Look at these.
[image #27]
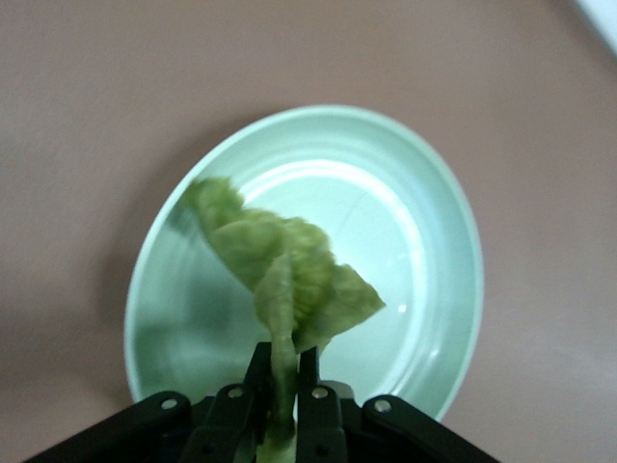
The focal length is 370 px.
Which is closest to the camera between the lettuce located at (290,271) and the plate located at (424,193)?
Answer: The lettuce
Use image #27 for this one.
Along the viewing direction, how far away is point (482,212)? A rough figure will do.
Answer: 264 mm
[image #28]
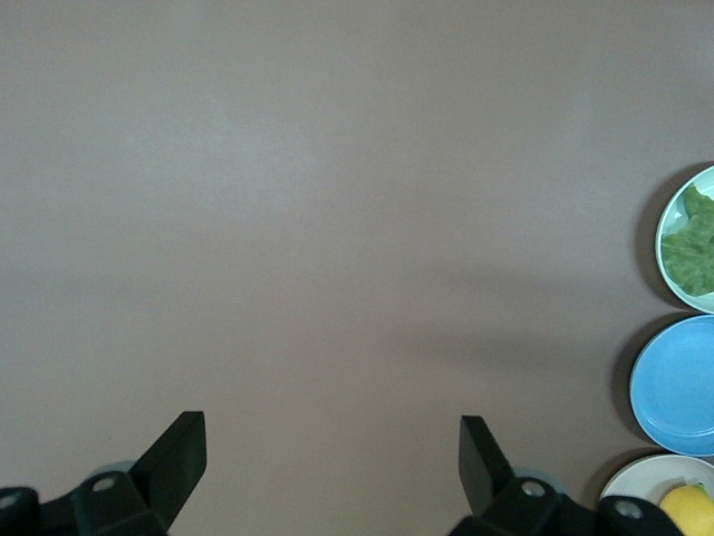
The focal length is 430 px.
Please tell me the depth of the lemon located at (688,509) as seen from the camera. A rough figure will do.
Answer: 582 mm
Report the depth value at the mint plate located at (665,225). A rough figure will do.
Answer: 562 mm
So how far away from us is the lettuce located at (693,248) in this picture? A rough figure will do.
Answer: 555 mm
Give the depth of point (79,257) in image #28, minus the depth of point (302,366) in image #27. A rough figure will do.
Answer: 451 mm
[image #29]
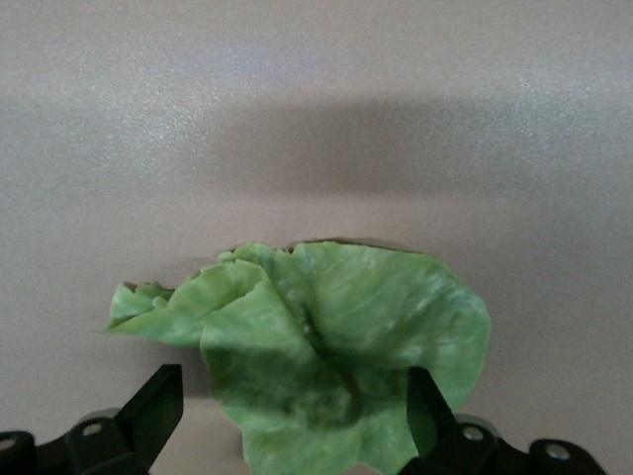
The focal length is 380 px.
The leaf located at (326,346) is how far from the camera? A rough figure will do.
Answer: 146 mm
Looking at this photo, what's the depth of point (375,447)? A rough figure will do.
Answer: 160 mm
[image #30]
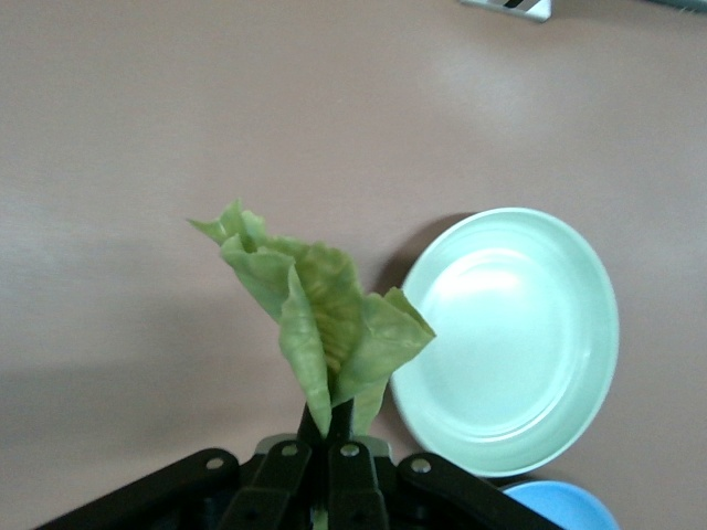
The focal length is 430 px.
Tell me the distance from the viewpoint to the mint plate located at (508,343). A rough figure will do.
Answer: 332 mm
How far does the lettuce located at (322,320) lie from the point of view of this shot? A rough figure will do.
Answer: 138 mm
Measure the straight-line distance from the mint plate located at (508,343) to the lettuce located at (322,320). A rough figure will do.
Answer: 237 mm
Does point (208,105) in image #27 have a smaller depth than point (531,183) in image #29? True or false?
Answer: False
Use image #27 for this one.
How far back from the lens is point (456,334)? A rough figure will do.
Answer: 229 mm
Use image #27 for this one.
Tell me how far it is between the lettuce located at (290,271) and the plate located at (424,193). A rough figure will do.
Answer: 112 mm
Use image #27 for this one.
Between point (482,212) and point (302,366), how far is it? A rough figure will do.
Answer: 187 mm
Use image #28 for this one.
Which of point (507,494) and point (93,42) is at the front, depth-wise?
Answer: Point (507,494)
